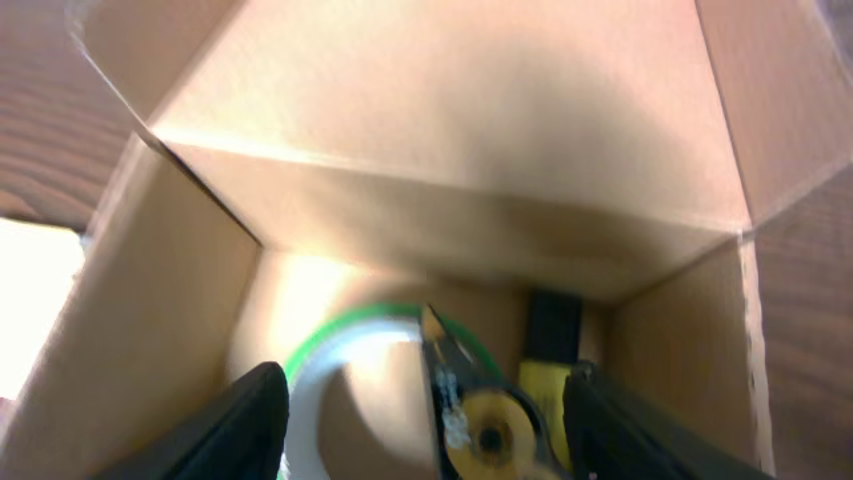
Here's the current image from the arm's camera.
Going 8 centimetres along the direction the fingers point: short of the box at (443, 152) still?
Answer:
nope
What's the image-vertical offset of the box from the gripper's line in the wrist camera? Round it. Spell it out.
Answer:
four centimetres up
